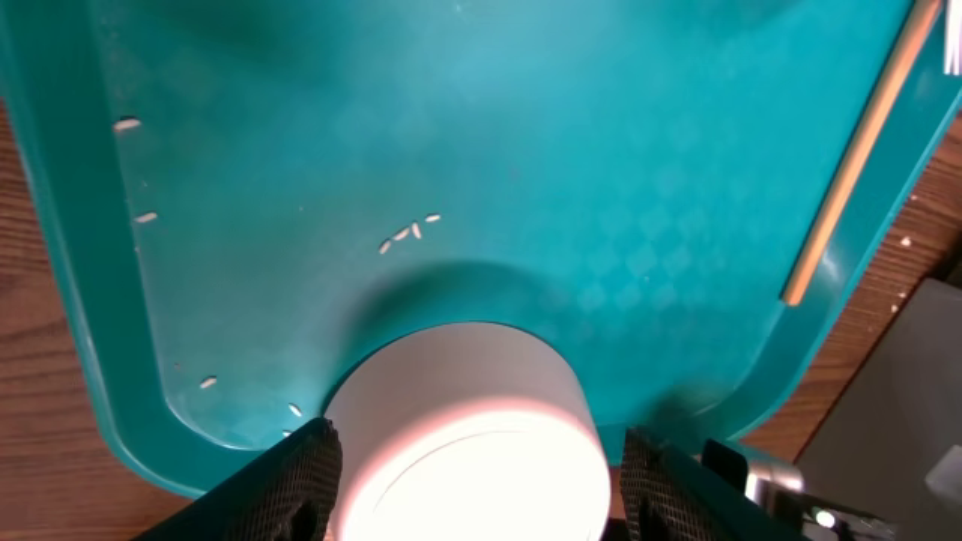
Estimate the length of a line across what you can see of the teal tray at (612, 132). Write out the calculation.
True span ≈ 29.9 cm
Edge pixels: (48, 247), (875, 247)
Apparent span = 875 − 48 = 827 px
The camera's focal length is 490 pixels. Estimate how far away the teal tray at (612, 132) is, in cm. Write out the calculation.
Depth = focal length × true span / apparent span = 490 × 29.9 / 827 = 17.7 cm
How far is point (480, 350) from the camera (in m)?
0.177
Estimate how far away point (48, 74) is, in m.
0.117
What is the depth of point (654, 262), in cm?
20.2
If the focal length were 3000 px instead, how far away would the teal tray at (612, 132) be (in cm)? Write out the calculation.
Depth = focal length × true span / apparent span = 3000 × 29.9 / 827 = 108.5 cm
